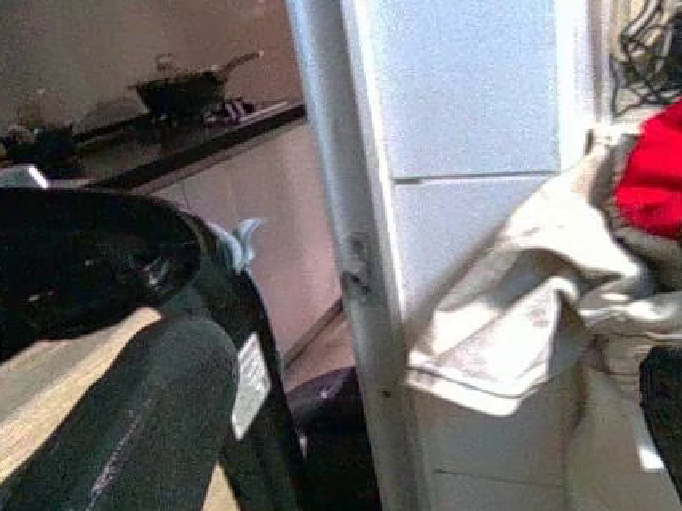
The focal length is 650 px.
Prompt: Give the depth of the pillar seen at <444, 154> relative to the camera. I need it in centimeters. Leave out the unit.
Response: 46.6

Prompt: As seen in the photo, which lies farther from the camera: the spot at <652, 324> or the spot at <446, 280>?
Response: spot at <446, 280>

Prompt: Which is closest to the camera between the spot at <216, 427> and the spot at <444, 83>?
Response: spot at <216, 427>

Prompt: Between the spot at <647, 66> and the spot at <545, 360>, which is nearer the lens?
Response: spot at <545, 360>

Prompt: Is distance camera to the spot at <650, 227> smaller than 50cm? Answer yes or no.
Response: Yes

